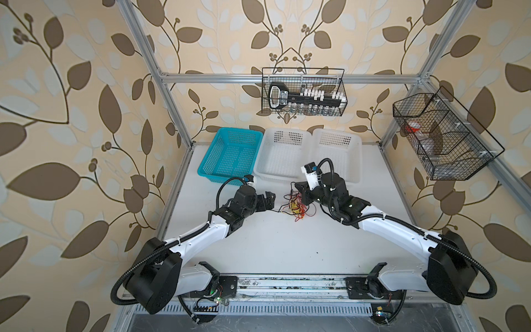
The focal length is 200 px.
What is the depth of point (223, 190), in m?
0.79
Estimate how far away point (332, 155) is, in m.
1.16
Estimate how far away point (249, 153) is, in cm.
118.5
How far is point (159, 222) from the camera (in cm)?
97.0
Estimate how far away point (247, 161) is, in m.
1.15
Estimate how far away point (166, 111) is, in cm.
104.9
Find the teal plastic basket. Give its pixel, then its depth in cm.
(233, 154), 117.6 cm
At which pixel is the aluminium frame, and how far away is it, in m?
(172, 101), 1.028 m
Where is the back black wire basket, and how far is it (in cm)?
(285, 91), 83.1 cm
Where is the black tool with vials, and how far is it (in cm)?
(311, 101), 83.8 cm
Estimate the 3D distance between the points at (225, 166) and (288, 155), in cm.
35.9
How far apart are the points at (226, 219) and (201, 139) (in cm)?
74.8
